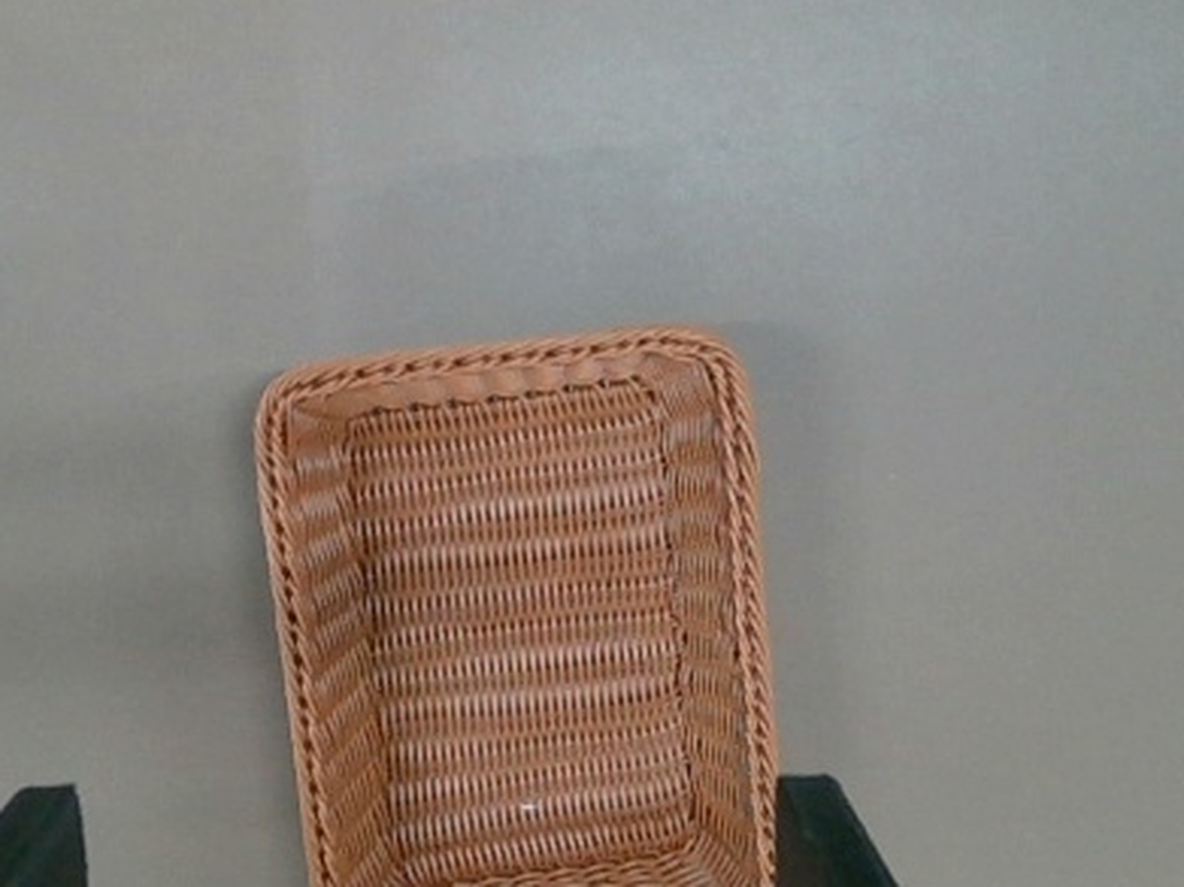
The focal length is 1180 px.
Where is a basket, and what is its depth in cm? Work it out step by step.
Location: (513, 528)
Endpoints: (289, 690), (765, 642)
Size in the image = sqrt((765 - 289)^2 + (690 - 642)^2) = 478 px
Physical size: about 23.9 cm
Depth = focal length * physical size / size in the image = 1180 * 23.9 / 478 = 59.0 cm
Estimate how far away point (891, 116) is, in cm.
61.1
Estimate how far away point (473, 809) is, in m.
0.652
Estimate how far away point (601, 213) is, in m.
0.618
